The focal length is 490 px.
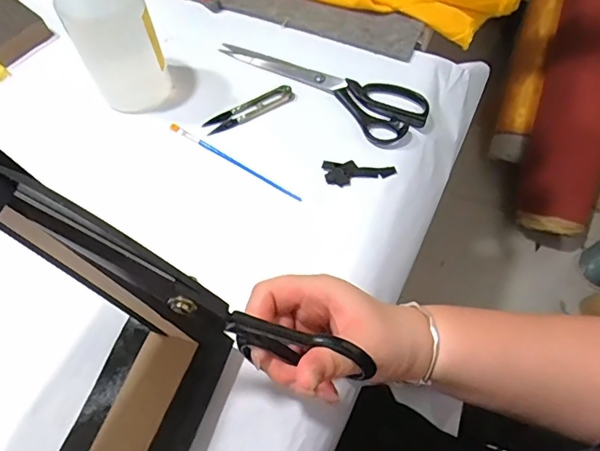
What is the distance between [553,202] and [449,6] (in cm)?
82.5

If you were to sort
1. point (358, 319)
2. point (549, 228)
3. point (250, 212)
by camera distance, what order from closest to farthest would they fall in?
point (358, 319)
point (250, 212)
point (549, 228)

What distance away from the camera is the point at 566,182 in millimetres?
1225

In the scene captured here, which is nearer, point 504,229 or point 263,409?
point 263,409

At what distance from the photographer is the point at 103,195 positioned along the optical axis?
20.27 inches

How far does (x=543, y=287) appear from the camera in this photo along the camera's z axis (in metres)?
1.184

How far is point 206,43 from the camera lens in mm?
574

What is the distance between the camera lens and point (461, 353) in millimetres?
355

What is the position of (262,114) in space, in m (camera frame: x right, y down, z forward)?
(-0.040, -0.118, 0.524)

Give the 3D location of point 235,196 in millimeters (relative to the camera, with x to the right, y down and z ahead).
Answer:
(-65, -30, 495)

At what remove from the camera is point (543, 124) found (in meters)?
1.193

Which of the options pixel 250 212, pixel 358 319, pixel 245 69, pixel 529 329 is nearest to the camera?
pixel 358 319

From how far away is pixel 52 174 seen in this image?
0.521m

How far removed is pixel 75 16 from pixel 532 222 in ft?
3.428

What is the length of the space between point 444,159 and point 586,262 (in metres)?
0.804

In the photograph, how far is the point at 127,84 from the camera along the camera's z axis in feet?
1.637

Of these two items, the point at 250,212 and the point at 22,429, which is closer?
the point at 22,429

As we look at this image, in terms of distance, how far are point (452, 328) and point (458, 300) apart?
0.911 metres

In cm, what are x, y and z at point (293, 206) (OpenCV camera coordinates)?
(-0.6, -1.8, 47.6)

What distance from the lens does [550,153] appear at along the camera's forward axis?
127.0cm

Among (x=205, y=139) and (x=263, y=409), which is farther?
(x=205, y=139)

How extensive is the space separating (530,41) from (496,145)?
0.291m

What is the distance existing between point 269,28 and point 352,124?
16.8 cm
